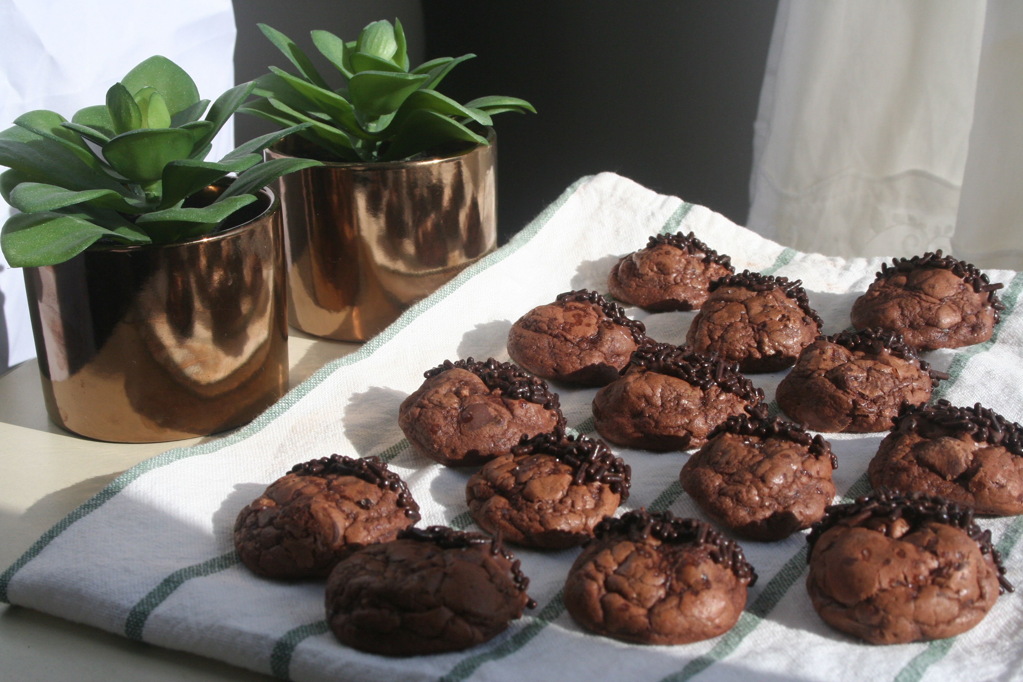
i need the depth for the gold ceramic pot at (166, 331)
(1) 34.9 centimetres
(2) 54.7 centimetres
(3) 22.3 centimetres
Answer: 2
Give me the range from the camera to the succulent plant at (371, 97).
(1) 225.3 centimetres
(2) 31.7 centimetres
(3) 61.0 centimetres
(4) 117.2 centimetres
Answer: 3
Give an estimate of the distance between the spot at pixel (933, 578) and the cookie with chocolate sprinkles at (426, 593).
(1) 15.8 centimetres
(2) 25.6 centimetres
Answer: 1
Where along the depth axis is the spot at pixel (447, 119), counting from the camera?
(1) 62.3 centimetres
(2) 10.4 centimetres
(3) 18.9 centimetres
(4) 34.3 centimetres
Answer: 1
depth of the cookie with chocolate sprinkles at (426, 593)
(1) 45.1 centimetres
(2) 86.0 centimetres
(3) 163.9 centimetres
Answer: 1
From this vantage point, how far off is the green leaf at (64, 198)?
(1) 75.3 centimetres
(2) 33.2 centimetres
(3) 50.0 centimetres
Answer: 3
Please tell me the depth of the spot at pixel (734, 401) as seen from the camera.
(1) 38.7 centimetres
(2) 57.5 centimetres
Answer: 2
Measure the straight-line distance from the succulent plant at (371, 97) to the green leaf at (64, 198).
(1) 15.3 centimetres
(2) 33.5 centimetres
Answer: 1
